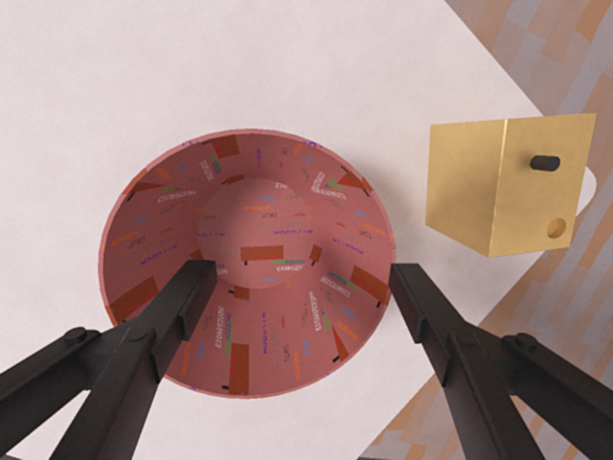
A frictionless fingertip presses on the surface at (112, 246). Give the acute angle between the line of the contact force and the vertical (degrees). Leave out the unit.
77
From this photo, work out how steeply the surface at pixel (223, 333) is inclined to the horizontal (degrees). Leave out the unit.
68
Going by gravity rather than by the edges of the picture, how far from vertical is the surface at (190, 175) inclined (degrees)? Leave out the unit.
21
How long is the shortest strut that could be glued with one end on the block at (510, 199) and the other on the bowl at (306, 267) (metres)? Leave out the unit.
0.057
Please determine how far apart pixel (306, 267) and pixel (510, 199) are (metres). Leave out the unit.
0.131
